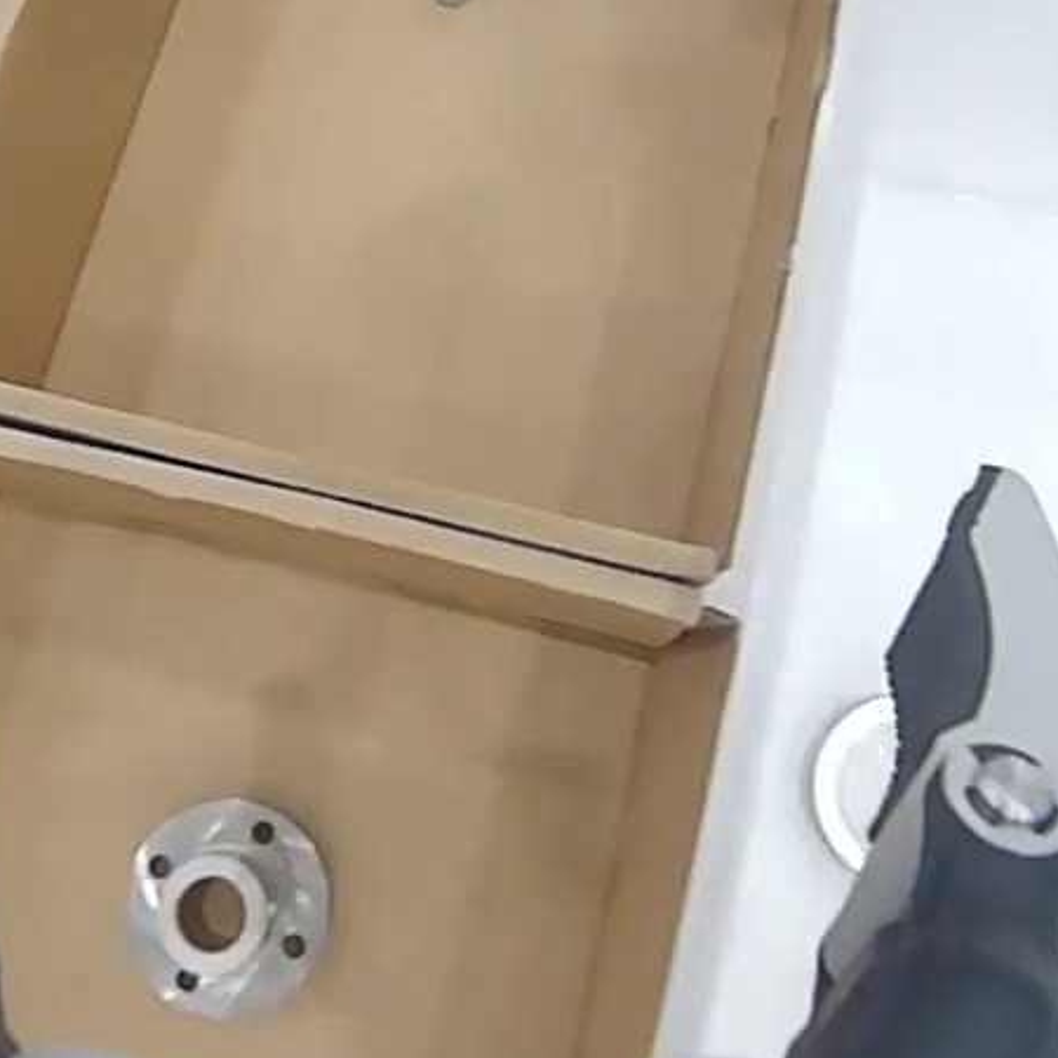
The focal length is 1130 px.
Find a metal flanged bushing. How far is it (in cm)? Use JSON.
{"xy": [224, 904], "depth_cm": 30.1}
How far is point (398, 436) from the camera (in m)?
0.34
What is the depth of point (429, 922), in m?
0.30
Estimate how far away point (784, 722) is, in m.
0.30
